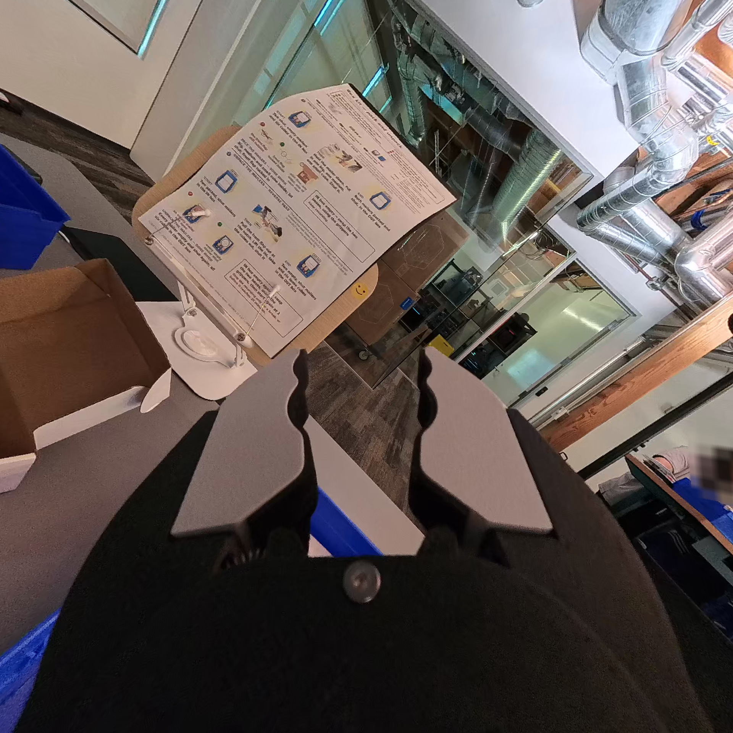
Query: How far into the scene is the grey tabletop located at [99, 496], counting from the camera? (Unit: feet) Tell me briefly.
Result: Maybe 1.0 feet.
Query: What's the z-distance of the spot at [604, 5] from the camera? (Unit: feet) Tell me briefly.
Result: I'd estimate 5.8 feet.
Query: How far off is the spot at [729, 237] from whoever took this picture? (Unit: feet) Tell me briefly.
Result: The depth is 7.4 feet.
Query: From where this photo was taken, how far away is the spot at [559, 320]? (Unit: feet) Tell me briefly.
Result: The camera is 13.9 feet from the spot at [559, 320].
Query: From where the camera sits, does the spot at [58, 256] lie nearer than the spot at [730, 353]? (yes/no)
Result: Yes
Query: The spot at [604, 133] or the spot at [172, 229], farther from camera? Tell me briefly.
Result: The spot at [604, 133], it's more distant.
